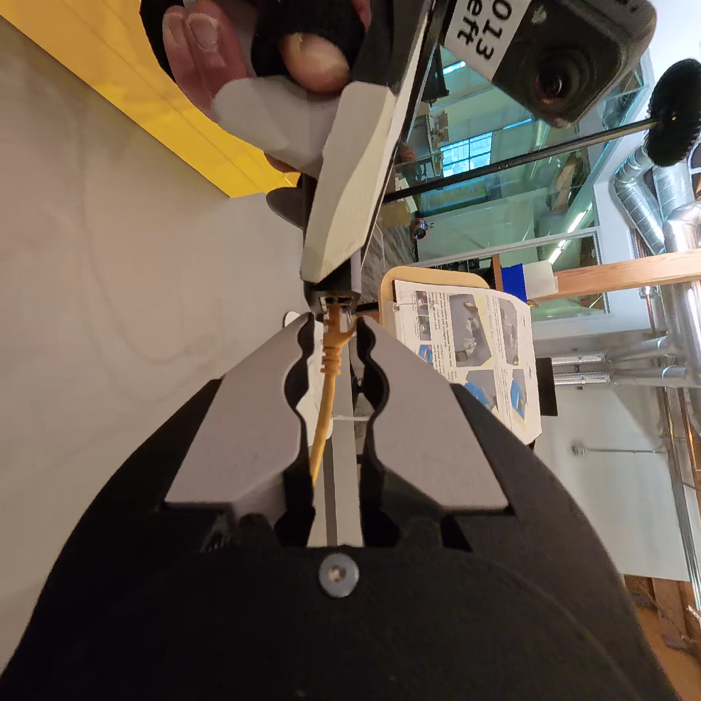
For pixel (352, 460) versus pixel (621, 194), the deeper object is pixel (621, 194).
From where the picture was taken, pixel (438, 311) is about 21.7 inches away.
Pixel (329, 295) has a depth from the camera of 4.7 inches.
From the look of it, pixel (263, 405) is 3.3 inches from the camera.
The z-distance from the camera to pixel (505, 384) is 23.4 inches.
distance from pixel (621, 194) to pixel (352, 460) is roughly 158.1 inches
The distance from the camera to pixel (339, 336) is 5.3 inches.
